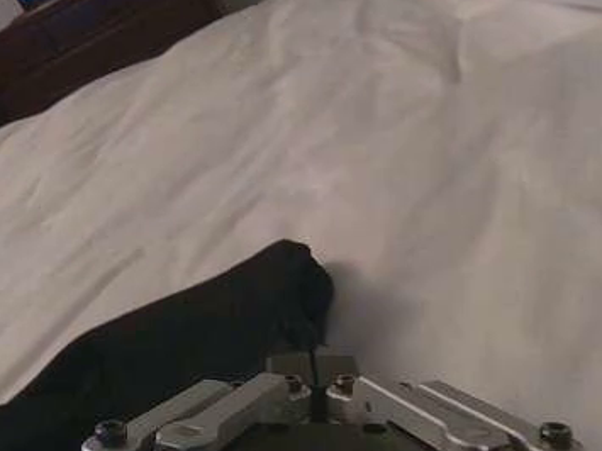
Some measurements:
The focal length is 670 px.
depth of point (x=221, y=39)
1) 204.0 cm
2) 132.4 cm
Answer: 2
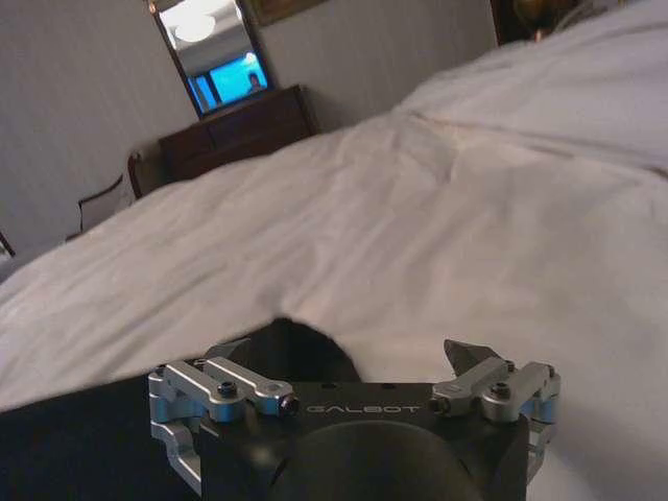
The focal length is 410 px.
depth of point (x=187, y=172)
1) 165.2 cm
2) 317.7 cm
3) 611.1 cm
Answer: 2
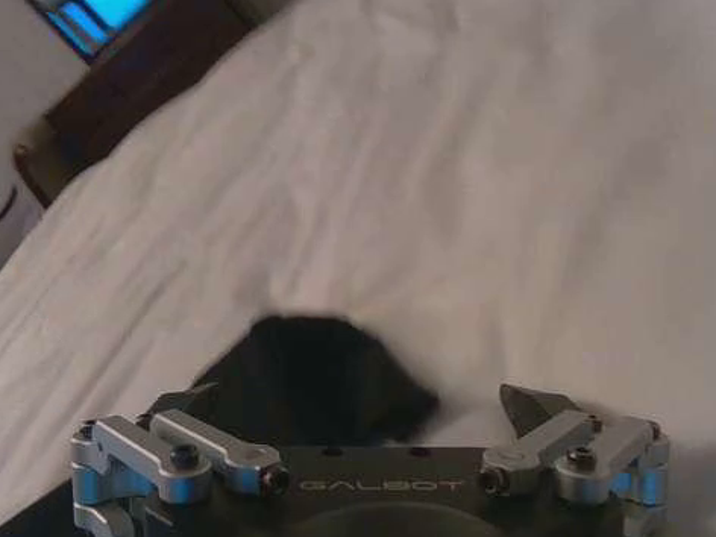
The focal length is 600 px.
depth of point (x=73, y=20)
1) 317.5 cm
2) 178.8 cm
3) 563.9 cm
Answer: 1
